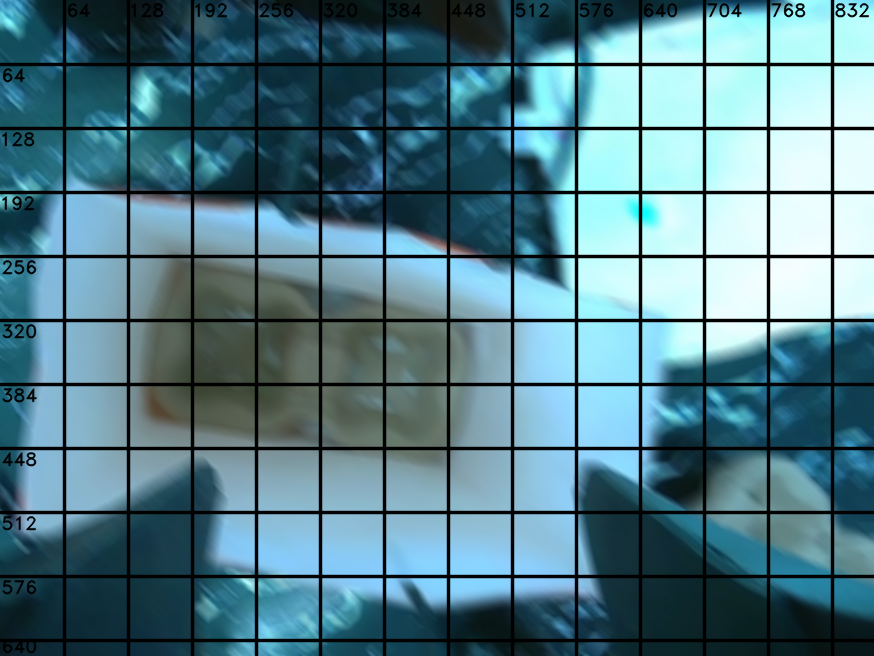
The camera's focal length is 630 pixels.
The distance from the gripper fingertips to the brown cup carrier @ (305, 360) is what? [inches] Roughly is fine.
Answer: 11
